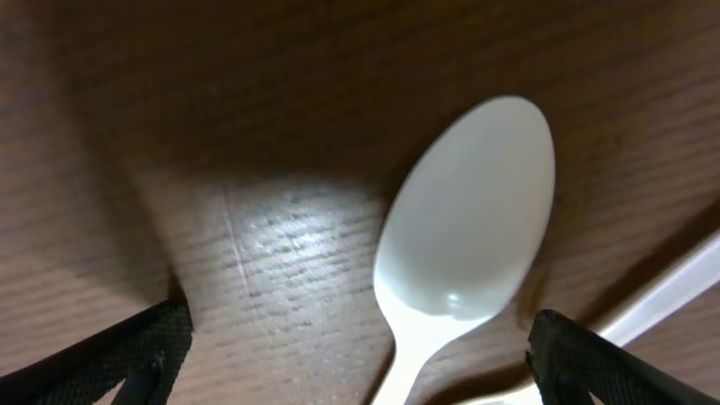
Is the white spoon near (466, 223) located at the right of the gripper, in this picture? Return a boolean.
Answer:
True
